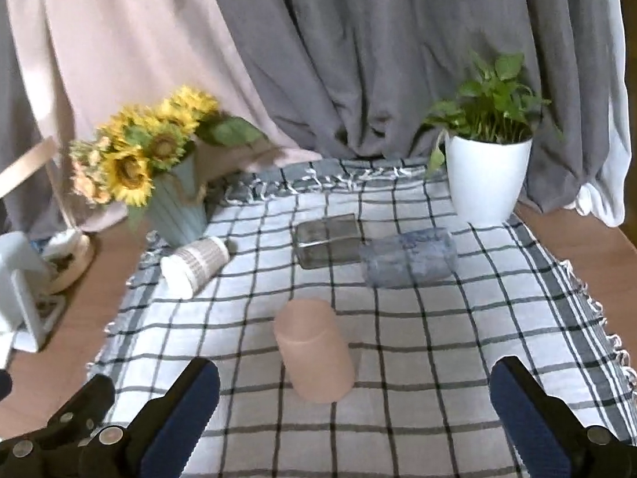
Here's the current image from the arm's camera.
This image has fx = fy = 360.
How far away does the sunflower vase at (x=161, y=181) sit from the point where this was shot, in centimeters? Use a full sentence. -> From where the picture was taken, the sunflower vase at (x=161, y=181) is about 51.1 centimeters away.
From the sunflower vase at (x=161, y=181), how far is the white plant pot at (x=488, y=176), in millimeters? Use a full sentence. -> The direct distance between the sunflower vase at (x=161, y=181) and the white plant pot at (x=488, y=176) works out to 513 millimeters.
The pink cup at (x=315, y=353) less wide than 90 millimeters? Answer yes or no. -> Yes.
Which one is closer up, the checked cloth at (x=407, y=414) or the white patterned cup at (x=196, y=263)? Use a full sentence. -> Of the two, the checked cloth at (x=407, y=414) and the white patterned cup at (x=196, y=263), the one nearest the camera is the checked cloth.
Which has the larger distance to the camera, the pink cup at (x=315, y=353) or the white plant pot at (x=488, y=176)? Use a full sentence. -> Between the pink cup at (x=315, y=353) and the white plant pot at (x=488, y=176), the greater distance from the camera belongs to the white plant pot.
